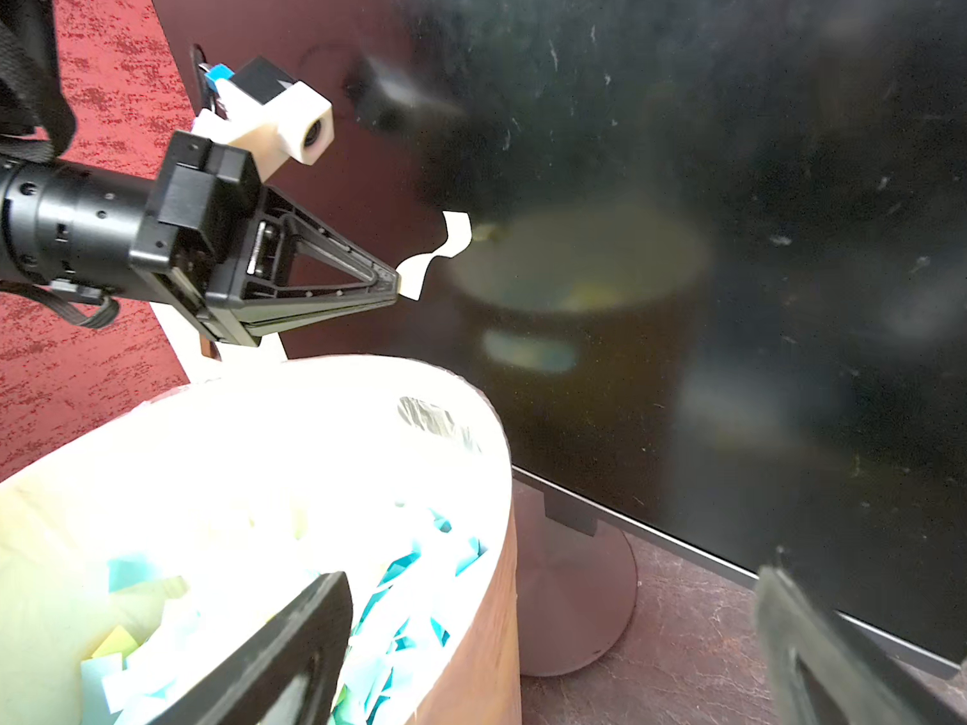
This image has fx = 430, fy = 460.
Query: Lining up with the narrow yellow sticky note @ 116,642 — what's the left/right and up/down move for the gripper?
Result: Left by 254 millimetres, then down by 168 millimetres
Query: The narrow yellow sticky note @ 116,642: still ahead of the fingertips after they advance 200 millimetres in the direction they face?
Result: No
